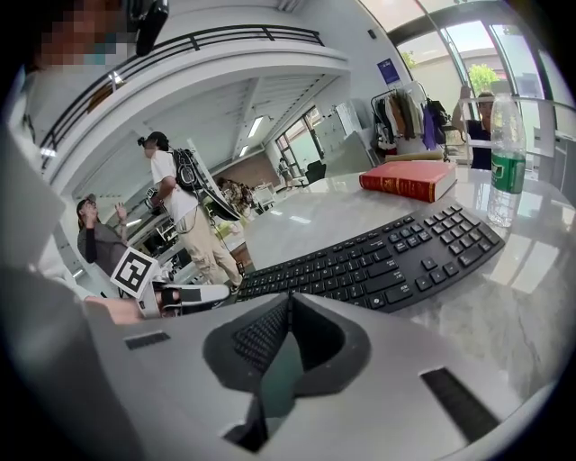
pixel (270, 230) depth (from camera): 52.3 cm
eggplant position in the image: eggplant not visible
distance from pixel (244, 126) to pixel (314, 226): 433.7 cm
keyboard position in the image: (379, 262)
